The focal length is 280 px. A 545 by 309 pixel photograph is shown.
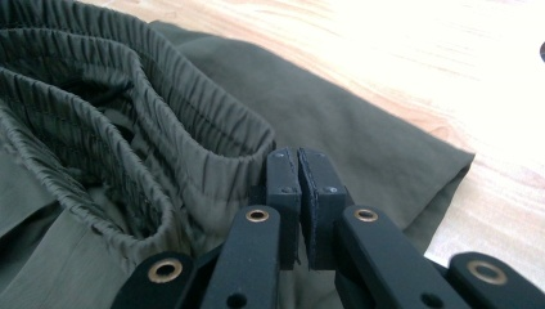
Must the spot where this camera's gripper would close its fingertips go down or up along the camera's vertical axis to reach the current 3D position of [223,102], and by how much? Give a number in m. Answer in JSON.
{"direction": "up", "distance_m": 0.032}

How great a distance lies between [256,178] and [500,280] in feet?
0.23

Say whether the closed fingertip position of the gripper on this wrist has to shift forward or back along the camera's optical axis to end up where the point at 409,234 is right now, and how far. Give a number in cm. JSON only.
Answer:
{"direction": "forward", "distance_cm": 2.9}

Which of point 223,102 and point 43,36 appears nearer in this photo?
point 223,102

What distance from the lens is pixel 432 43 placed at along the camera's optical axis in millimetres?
213

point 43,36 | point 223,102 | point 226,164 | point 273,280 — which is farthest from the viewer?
point 43,36

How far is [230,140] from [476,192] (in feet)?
0.44

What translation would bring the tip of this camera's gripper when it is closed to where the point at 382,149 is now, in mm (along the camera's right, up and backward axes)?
(53, 9, -43)

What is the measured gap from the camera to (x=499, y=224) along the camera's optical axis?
0.452 ft

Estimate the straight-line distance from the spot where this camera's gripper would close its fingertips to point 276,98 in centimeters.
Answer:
8.3

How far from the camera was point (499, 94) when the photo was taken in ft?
0.58

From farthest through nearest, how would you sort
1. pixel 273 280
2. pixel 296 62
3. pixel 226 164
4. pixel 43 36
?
1. pixel 296 62
2. pixel 43 36
3. pixel 226 164
4. pixel 273 280

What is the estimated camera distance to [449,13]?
0.23 m

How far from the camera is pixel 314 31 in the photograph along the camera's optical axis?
0.826 ft

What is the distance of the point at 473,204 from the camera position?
14.5cm

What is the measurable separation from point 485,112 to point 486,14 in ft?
0.33

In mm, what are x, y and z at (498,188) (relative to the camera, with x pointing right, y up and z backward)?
(120, -18, -147)

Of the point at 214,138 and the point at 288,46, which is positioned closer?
the point at 214,138

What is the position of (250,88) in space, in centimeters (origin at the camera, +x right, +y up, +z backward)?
(-1.5, 4.5, -19.2)

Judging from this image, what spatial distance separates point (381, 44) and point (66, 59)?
0.747 ft

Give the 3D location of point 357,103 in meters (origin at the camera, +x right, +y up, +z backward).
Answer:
(0.054, 0.031, -0.174)

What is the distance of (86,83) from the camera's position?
0.19 meters

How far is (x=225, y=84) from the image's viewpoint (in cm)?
19.8

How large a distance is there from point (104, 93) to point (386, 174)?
0.19 meters

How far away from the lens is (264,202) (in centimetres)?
8.6

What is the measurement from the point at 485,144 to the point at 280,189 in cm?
14.7

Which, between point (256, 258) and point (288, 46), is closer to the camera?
point (256, 258)
